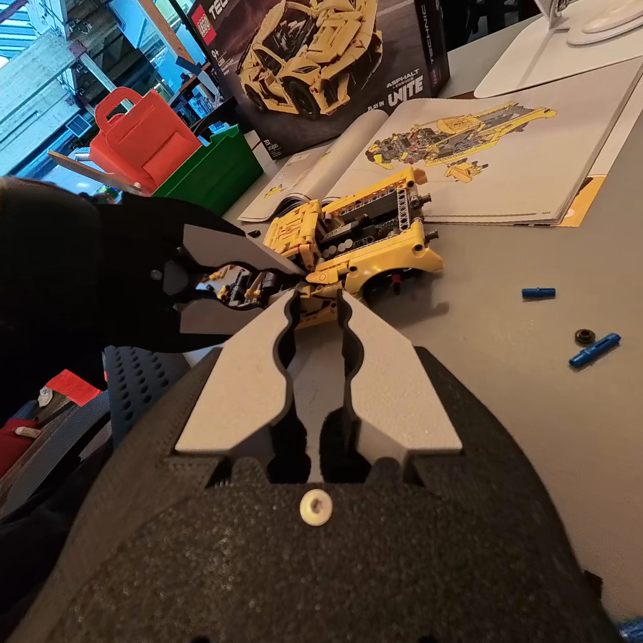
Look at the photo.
Distance of the surface at (421, 267) from the lens? I need it in centimeters. Answer in JSON.
=> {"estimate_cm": 18.6}
Of the surface at (420, 151) and the surface at (19, 64), which has the smaller depth? Answer in JSON.
=> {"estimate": "surface at (420, 151)"}
What's the camera's distance to the surface at (301, 550)? I need it in centimeters. Answer in JSON.
=> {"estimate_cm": 4.4}
